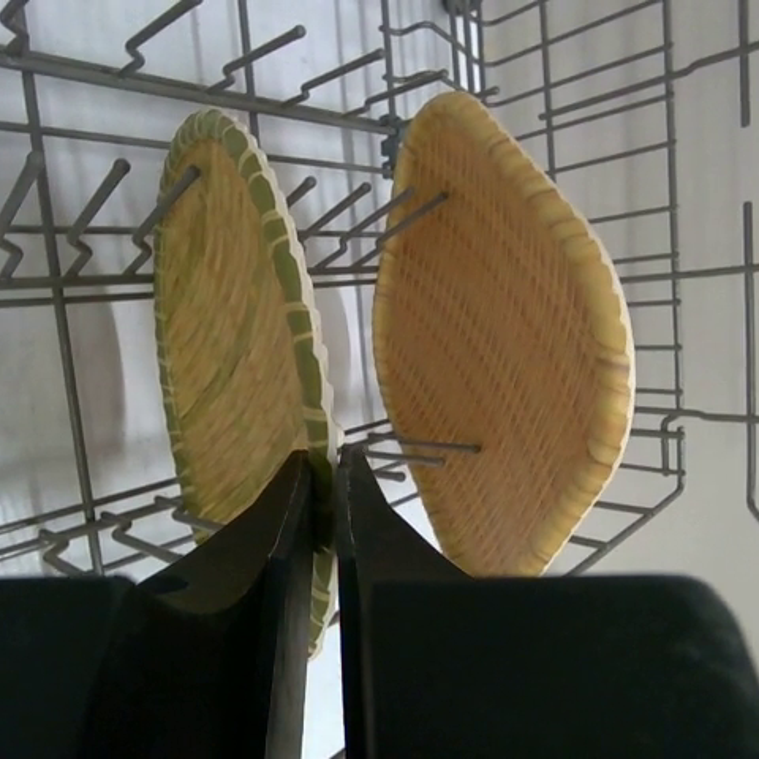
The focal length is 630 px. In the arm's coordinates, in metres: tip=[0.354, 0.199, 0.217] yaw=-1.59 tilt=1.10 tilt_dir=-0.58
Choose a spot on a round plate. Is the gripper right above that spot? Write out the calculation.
Round plate: pixel (237, 362)
Going straight down, the gripper lands at: (34, 425)
Offset right in the image ≈ 0.013 m
Offset up in the image ≈ 0.025 m
Image right, in the arm's axes = (cos(yaw), sin(yaw)) = (cos(-1.59), sin(-1.59)) = (-0.019, -1.000)
Image up, in the arm's axes = (-sin(yaw), cos(yaw)) = (1.000, -0.019)
Move = offset right × image right + offset up × image up = 0.013 × (-0.019, -1.000) + 0.025 × (1.000, -0.019) = (0.025, -0.013) m
New position = tip + move = (0.354, 0.199) + (0.025, -0.013) = (0.379, 0.186) m
Distance to move = √(0.025² + (-0.013)²) = 0.028 m
Lined up (within 0.02 m)? 0.028 ≥ 0.02, so no
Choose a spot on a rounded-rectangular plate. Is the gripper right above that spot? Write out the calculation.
Rounded-rectangular plate: pixel (506, 348)
Going straight down, the gripper lands at: (34, 425)
Offset right in the image ≈ 0.122 m
Offset up in the image ≈ 0.031 m
Image right, in the arm's axes = (cos(yaw), sin(yaw)) = (cos(-1.59), sin(-1.59)) = (-0.019, -1.000)
Image up, in the arm's axes = (-sin(yaw), cos(yaw)) = (1.000, -0.019)
Move = offset right × image right + offset up × image up = 0.122 × (-0.019, -1.000) + 0.031 × (1.000, -0.019) = (0.029, -0.123) m
New position = tip + move = (0.354, 0.199) + (0.029, -0.123) = (0.383, 0.076) m
Distance to move = √(0.029² + (-0.123)²) = 0.126 m
Lined up (within 0.02 m)? 0.126 ≥ 0.02, so no
